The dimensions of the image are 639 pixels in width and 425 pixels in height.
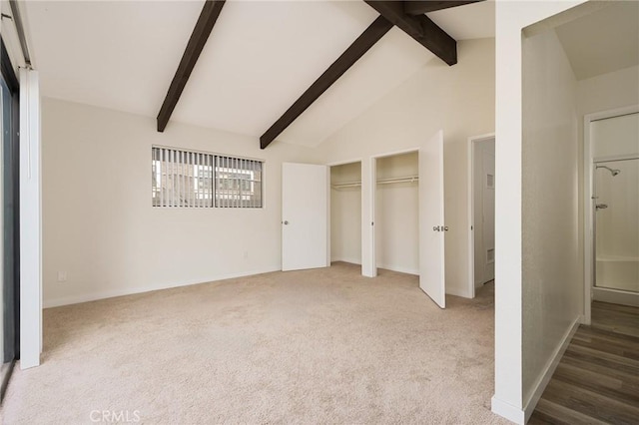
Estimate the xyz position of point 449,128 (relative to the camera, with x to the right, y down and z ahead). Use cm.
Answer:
(167, -108, 354)

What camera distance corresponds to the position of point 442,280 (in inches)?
117

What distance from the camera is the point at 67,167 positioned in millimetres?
3141

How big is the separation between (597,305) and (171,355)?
4315 millimetres

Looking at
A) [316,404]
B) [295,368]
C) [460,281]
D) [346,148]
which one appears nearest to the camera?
[316,404]

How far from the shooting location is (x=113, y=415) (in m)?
1.42

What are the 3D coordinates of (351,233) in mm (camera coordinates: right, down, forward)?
(673, 445, 5723)

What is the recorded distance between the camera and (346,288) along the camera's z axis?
3.72m

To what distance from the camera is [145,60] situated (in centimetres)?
287

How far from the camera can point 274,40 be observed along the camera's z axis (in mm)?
2949

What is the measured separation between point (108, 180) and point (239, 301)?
2.20 meters

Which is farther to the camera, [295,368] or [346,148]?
[346,148]

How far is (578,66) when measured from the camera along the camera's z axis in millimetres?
2408

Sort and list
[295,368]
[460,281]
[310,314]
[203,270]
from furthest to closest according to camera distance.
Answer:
[203,270], [460,281], [310,314], [295,368]

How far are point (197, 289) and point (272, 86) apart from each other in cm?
288

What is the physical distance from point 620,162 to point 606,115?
4.58 ft

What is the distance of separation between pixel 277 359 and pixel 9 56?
8.48ft

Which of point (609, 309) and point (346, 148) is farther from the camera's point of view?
point (346, 148)

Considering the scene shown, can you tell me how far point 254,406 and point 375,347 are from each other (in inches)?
39.3

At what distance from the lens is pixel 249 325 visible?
2.53 meters

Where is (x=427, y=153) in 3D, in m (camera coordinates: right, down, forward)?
(1.37, -0.75, 3.49)

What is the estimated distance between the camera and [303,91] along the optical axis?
12.6 ft
